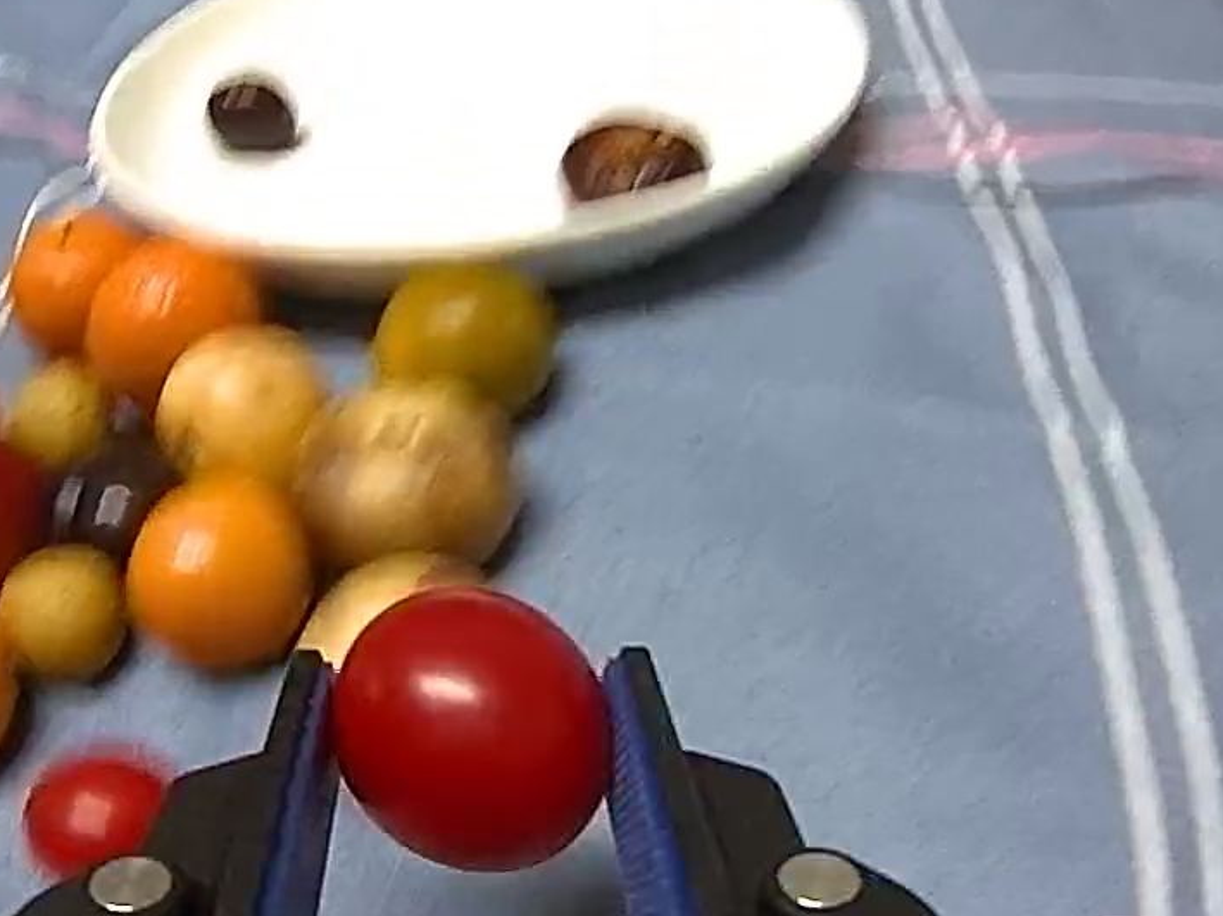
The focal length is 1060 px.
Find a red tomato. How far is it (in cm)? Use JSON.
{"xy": [471, 730], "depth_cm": 10.6}
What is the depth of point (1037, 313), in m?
0.24
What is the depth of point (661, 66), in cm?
35.7
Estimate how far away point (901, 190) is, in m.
0.29
